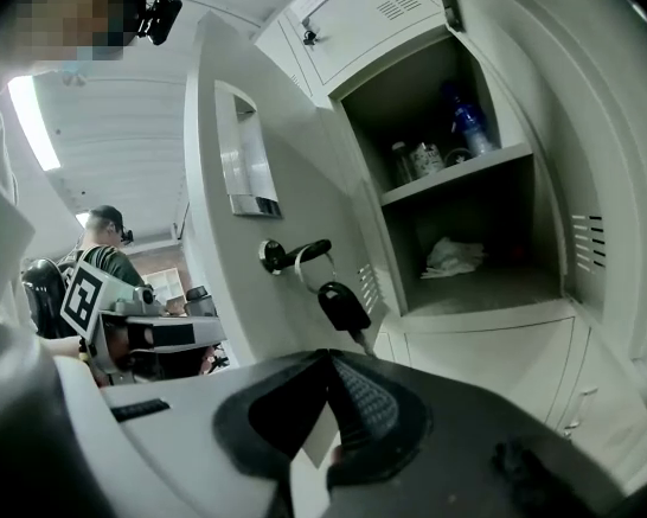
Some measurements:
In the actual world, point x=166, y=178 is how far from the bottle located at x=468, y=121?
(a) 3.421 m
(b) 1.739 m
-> (a)
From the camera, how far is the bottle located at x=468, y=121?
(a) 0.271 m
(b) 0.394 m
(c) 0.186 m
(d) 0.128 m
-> (a)
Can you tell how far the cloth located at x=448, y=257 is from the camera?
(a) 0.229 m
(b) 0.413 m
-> (b)
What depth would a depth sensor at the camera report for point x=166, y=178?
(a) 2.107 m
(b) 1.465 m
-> (a)
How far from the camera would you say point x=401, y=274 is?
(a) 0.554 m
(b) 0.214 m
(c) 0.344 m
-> (c)
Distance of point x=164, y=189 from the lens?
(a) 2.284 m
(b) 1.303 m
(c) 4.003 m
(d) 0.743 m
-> (a)
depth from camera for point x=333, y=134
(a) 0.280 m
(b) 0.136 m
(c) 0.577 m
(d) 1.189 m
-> (a)
